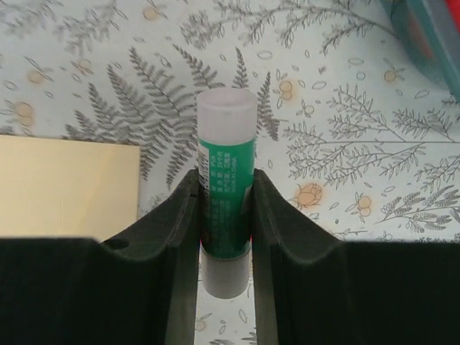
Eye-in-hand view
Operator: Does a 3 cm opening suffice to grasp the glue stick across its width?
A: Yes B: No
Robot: A
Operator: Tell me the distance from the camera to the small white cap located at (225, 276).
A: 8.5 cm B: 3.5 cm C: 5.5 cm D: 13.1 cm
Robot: D
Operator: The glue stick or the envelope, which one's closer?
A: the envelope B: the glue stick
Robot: B
